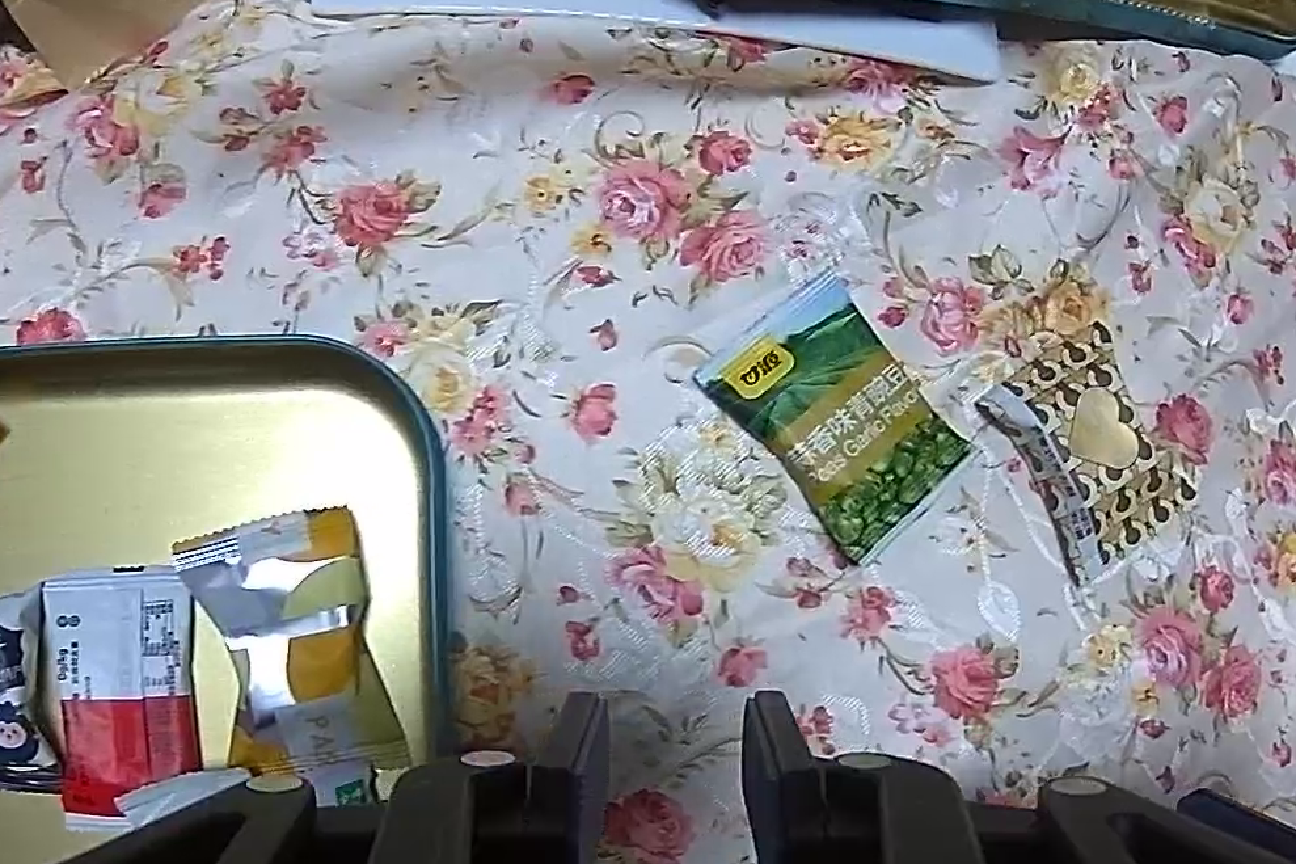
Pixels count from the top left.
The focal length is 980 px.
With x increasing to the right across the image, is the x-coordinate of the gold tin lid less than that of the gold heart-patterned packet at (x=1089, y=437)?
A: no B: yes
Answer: B
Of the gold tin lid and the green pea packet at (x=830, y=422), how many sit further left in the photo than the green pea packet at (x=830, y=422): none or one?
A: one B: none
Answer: A
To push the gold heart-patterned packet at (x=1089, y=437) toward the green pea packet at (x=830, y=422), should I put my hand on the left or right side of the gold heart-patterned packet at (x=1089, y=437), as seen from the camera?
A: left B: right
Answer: B
